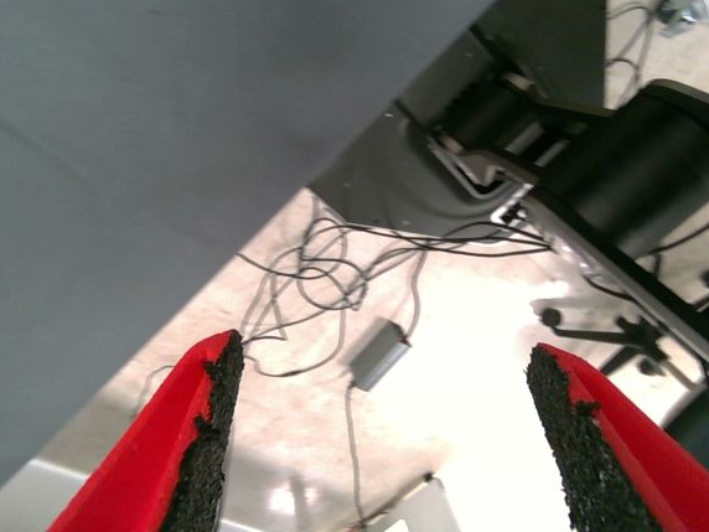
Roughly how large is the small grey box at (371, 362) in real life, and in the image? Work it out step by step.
Physical size ≈ 22.3 cm
Endpoints: (354, 382), (402, 330)
Size in the image = sqrt((402 - 354)^2 + (382 - 330)^2) = 71 px
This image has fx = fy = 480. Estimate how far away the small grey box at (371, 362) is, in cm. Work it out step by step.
Depth = focal length * physical size / size in the image = 480 * 22.3 / 71 = 150.8 cm
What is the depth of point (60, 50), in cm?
16.7
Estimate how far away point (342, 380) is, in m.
1.561
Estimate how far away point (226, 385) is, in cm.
8.4
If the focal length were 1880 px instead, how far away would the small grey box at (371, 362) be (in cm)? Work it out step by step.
Depth = focal length * physical size / size in the image = 1880 * 22.3 / 71 = 590.5 cm
